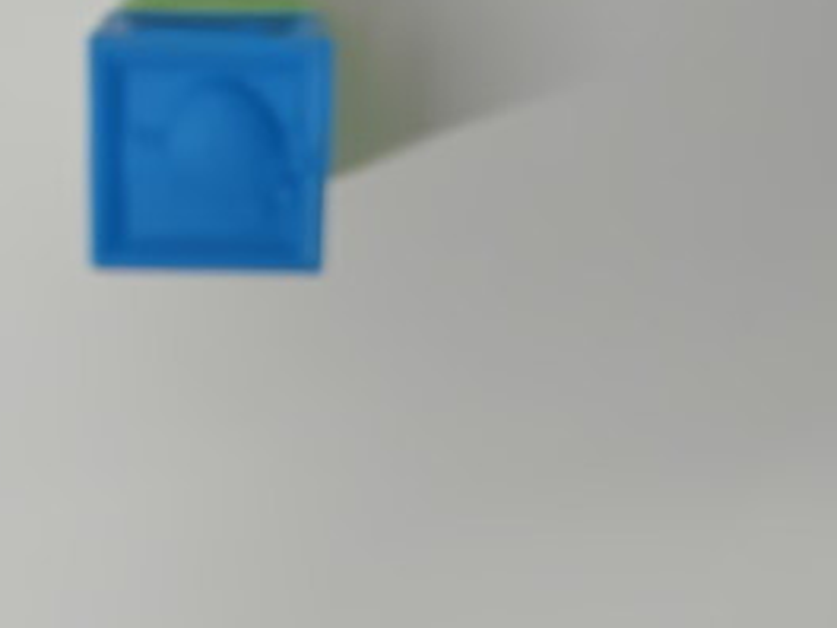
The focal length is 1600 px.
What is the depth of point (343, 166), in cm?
45.9
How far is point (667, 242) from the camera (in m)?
0.464
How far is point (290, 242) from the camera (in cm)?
36.3
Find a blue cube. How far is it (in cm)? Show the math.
Position in the image: (210, 99)
Edge pixels: (94, 138), (329, 143)
Size in the image = sqrt((329 - 94)^2 + (143 - 138)^2) = 235 px
Actual size: about 5.2 cm
Distance = focal length * actual size / size in the image = 1600 * 5.2 / 235 = 35.4 cm
